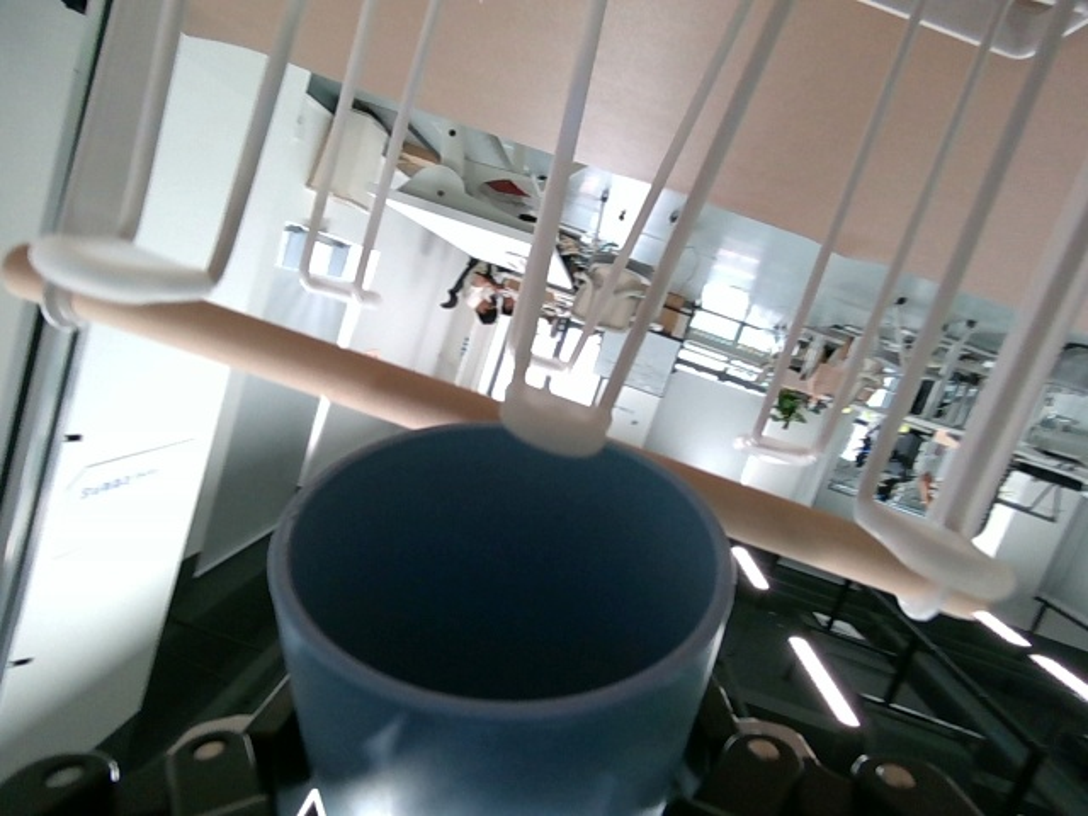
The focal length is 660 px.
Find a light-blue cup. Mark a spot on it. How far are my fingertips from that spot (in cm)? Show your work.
Where the fingertips would meet: pixel (508, 664), depth ≈ 16.4 cm
Light-blue cup: pixel (500, 607), depth ≈ 14.2 cm
Forward = object depth - fingertip depth = 14.2 - 16.4 = -2.2 cm
Right of the fingertips ≈ 0.0 cm
Down from the fingertips ≈ -2.1 cm
Total distance = sqrt(forward^2 + right^2 + down^2) = sqrt((-2.2)^2 + 0.0^2 + (-2.1)^2) = 3.0 cm
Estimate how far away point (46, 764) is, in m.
0.101
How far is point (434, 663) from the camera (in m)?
0.144
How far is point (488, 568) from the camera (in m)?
0.137
